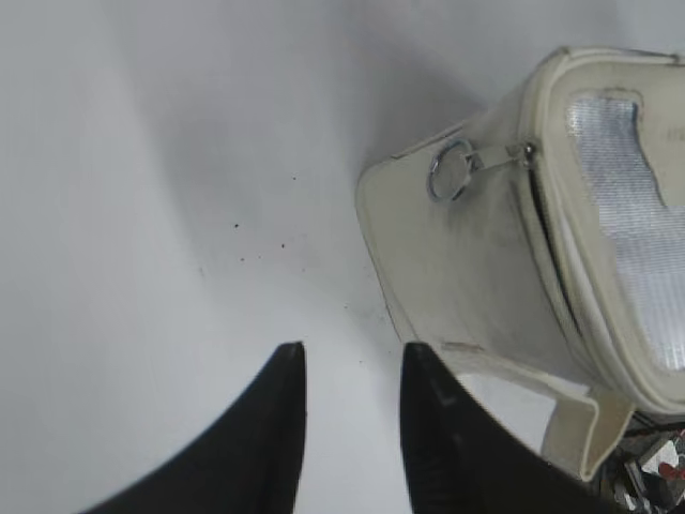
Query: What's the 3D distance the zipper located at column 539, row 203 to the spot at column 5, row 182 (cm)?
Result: 22.8
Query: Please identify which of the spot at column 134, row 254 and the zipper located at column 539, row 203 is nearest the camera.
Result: zipper located at column 539, row 203
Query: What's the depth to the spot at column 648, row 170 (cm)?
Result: 21.2
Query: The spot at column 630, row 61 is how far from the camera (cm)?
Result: 21.0
